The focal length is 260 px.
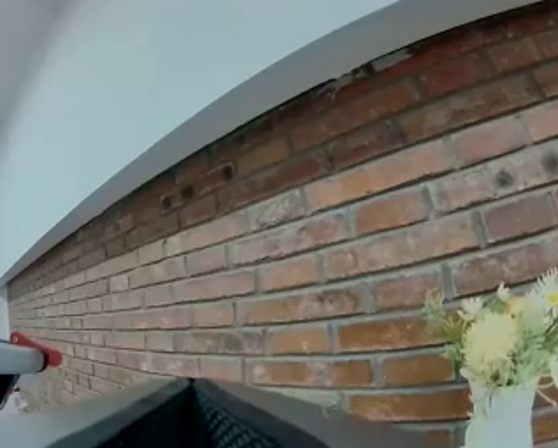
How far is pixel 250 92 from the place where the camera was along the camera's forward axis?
0.42 metres

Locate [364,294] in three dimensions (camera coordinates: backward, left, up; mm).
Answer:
(-419, -137, -107)

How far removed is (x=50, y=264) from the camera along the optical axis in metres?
0.98

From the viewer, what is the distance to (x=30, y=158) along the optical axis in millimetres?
928

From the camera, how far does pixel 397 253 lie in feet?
1.34

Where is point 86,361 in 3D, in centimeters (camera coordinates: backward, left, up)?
(-73.5, 70.3, -52.7)

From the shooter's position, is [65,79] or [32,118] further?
[32,118]

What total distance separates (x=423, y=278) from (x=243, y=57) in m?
0.43

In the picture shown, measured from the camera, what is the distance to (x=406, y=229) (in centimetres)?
40.9

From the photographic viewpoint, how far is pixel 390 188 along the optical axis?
42.7 cm

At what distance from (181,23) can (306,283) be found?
1.956ft

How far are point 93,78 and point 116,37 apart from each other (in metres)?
0.15

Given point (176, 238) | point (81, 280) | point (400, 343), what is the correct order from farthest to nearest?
point (81, 280), point (176, 238), point (400, 343)

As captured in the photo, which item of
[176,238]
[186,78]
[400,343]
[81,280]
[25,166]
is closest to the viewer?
[400,343]

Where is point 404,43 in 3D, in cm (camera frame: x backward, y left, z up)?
(-38.8, -21.3, 28.2)

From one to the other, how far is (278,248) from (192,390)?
401mm

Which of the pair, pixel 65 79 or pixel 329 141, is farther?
pixel 65 79

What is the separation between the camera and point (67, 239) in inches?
35.29

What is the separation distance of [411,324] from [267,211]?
1.008ft

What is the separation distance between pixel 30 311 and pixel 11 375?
1636 mm

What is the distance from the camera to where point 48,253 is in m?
1.00

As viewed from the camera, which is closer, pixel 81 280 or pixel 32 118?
pixel 81 280

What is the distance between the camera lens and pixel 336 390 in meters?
0.41
